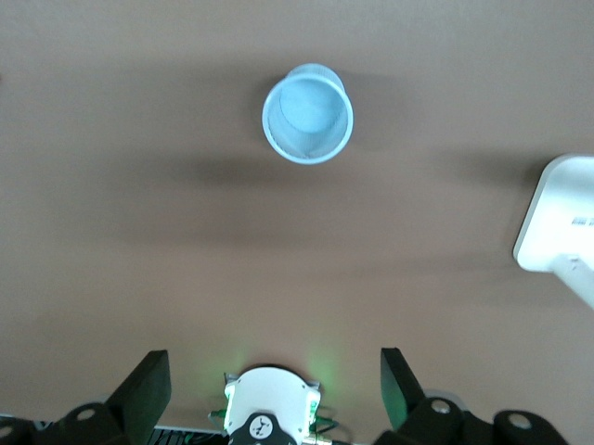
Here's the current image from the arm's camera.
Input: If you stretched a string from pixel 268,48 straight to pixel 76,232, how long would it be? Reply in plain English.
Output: A straight line from pixel 268,48 to pixel 76,232 would be 41.2 centimetres long.
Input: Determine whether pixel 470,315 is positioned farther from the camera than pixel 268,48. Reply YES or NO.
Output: YES
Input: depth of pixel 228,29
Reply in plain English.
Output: Pixel 228,29 sits 40.8 centimetres from the camera.
